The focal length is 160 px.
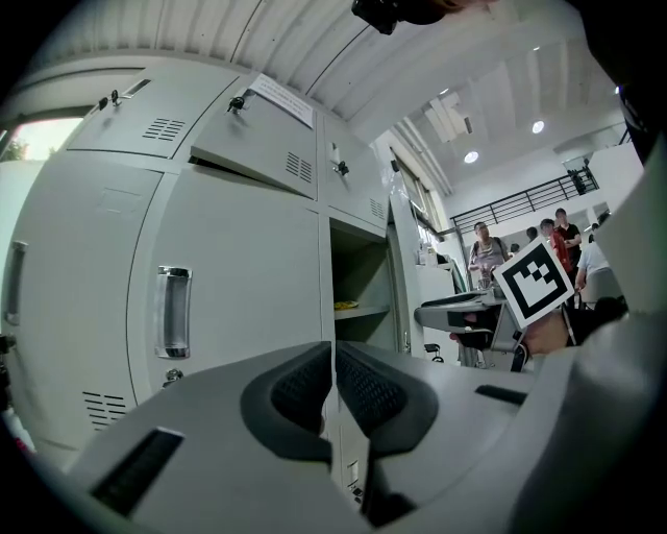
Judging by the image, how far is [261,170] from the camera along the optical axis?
24.6 centimetres

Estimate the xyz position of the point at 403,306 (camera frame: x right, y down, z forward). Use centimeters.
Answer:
(21.3, 12.7, 44.9)

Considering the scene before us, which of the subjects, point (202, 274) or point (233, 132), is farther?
point (233, 132)

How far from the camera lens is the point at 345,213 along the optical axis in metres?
0.393

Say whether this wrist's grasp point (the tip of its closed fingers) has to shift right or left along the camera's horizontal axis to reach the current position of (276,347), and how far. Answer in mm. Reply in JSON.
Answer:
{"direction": "left", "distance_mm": 94}

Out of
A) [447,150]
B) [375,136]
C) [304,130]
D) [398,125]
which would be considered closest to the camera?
[304,130]

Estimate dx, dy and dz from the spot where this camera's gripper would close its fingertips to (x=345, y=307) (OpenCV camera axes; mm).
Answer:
(35, 102, 451)

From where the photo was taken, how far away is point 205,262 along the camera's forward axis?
0.587 ft

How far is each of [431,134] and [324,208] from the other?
5581 millimetres

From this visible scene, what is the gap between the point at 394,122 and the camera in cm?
113.0

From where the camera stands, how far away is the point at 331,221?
0.367m

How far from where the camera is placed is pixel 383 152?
2135 millimetres

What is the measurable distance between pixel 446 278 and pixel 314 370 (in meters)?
0.833

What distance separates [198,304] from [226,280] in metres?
0.049

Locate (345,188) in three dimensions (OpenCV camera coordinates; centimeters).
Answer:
(3.3, -21.5, 41.9)

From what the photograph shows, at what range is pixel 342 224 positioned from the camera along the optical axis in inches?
15.31

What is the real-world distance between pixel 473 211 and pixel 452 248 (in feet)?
8.919

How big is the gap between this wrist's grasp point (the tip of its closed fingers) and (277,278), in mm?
167

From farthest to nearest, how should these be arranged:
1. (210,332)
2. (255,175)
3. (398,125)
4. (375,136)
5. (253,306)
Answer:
(398,125), (375,136), (255,175), (253,306), (210,332)

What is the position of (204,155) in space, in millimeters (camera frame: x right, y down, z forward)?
(-205, -173, 179)

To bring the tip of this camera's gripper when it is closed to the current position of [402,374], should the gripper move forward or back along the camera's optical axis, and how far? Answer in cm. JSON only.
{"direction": "back", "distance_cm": 4.8}

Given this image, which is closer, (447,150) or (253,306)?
(253,306)

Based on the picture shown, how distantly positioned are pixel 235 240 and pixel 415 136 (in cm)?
518.2

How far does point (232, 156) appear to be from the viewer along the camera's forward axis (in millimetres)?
207

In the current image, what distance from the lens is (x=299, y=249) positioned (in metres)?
0.282

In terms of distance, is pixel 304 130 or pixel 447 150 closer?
pixel 304 130
